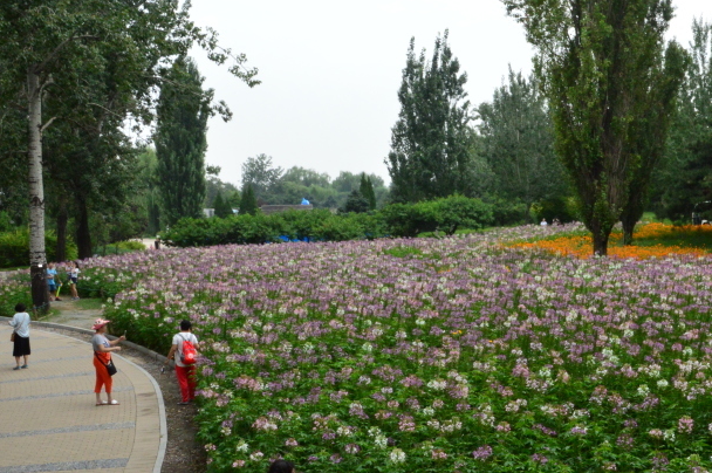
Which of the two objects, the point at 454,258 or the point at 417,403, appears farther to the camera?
the point at 454,258

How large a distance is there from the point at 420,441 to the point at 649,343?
4.36 meters

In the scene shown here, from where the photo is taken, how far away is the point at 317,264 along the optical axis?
22863 millimetres

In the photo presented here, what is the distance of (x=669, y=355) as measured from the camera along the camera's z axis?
10879 mm

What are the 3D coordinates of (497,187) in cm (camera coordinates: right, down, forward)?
(963, -332, 5530)

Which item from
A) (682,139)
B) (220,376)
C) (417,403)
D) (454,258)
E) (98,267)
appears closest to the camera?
(417,403)

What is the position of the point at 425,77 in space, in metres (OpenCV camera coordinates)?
(4.93, -11.04, 57.55)

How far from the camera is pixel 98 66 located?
2722 centimetres

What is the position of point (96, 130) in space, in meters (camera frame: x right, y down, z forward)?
(-11.13, -4.55, 37.41)

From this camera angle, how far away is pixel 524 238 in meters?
34.7

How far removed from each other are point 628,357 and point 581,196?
15938 mm

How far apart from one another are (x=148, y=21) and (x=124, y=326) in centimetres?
1236

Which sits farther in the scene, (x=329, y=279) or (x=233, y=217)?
(x=233, y=217)

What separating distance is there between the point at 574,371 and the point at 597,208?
15499mm

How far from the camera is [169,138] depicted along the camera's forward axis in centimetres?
5872

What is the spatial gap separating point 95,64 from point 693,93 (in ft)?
107

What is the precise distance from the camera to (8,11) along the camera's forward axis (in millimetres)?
25711

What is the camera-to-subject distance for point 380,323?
14271mm

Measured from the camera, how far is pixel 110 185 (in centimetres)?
3748

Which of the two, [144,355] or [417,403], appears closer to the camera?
[417,403]

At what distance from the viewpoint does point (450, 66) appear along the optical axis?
191ft

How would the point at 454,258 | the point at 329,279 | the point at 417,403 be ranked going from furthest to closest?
the point at 454,258, the point at 329,279, the point at 417,403

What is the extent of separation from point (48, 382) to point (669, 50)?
20.8 metres
